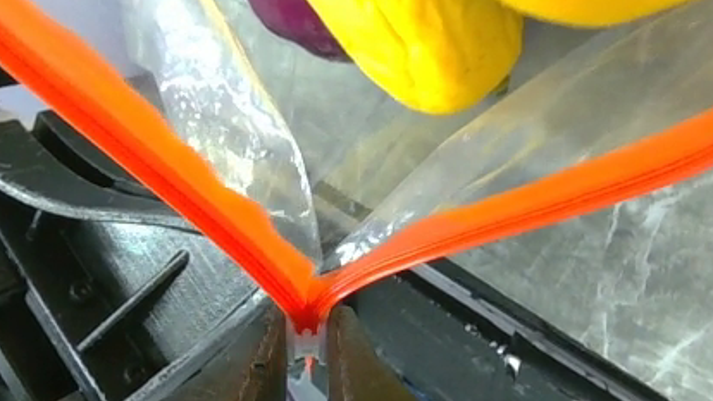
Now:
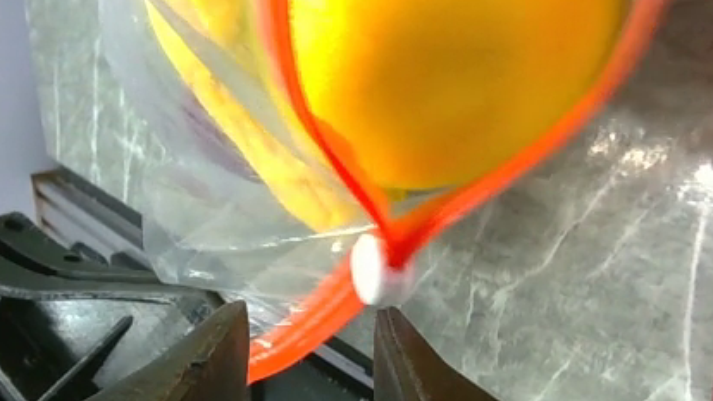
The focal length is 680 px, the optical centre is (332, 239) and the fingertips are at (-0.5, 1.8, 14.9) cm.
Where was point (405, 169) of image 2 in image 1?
[585, 4]
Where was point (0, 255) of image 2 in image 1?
[54, 157]
